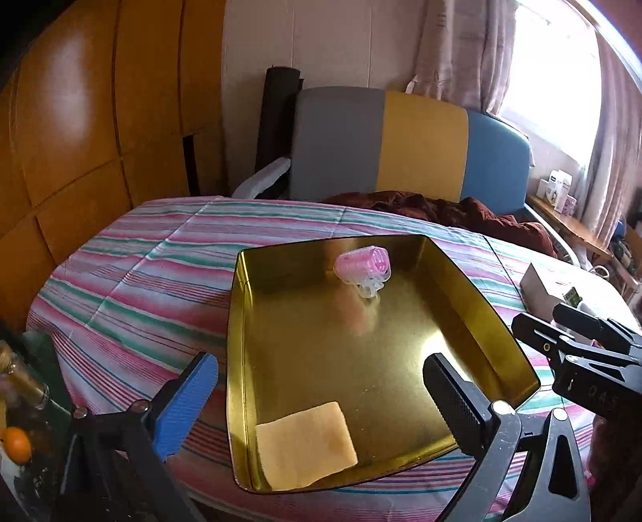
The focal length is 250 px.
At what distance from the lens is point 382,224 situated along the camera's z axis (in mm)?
482

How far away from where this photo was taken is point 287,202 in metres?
0.558

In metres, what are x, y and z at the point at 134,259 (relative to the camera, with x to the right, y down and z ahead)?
(-0.356, -0.041, 0.374)

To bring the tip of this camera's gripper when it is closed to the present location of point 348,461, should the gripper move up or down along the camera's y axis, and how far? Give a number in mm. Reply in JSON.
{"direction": "down", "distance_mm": 89}

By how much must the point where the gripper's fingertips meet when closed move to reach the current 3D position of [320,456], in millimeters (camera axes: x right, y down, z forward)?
(1, 85, 7)

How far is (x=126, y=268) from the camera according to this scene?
0.353 m

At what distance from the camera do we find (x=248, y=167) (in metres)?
1.315

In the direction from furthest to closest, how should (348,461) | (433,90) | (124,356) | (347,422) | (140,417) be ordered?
(433,90) > (124,356) > (347,422) > (348,461) > (140,417)

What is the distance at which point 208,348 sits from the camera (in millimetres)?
248

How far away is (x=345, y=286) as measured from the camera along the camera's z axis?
0.333 metres

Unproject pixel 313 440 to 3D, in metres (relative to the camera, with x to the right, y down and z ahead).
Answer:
(-0.005, 0.112, 0.147)

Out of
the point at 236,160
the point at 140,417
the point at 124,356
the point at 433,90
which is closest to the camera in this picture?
the point at 140,417

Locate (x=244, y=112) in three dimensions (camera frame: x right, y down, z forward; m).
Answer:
(-0.423, -0.949, 1.105)

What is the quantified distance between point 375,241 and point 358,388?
8.10 inches

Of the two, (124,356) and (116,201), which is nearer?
(124,356)

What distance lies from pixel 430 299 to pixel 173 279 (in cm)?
38.2

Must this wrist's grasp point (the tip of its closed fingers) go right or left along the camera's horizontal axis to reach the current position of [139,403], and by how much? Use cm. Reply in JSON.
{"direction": "left", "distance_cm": 6.4}

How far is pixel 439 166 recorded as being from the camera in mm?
867

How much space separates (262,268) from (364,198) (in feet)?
1.726

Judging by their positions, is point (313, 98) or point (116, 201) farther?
point (313, 98)

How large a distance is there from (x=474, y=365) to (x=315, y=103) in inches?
42.75

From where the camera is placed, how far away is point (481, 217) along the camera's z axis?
695 mm

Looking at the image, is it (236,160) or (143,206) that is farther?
(236,160)

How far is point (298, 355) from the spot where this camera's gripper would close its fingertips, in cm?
12.8

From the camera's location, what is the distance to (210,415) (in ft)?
0.618

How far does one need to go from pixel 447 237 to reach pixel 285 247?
1.133 feet

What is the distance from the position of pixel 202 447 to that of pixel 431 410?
0.709 feet
